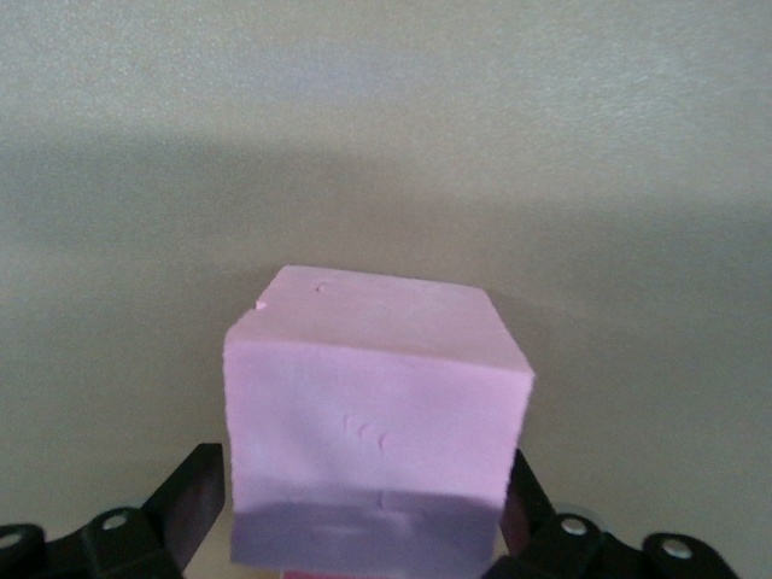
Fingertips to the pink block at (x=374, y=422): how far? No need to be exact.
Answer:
3 inches.
